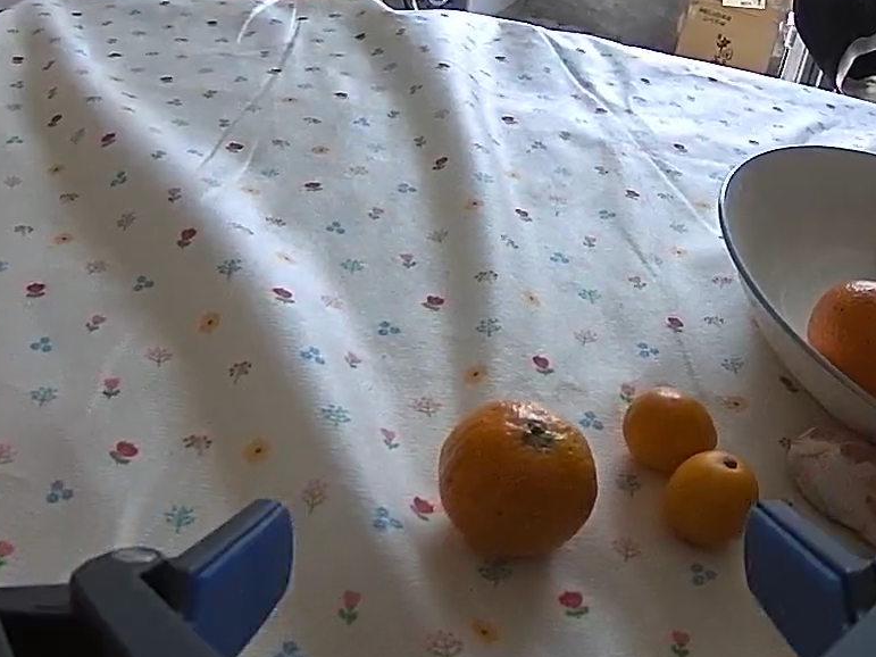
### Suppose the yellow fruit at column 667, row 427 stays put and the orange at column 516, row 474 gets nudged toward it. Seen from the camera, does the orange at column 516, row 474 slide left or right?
Right.

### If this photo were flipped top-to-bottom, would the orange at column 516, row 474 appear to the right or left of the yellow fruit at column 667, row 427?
Left.

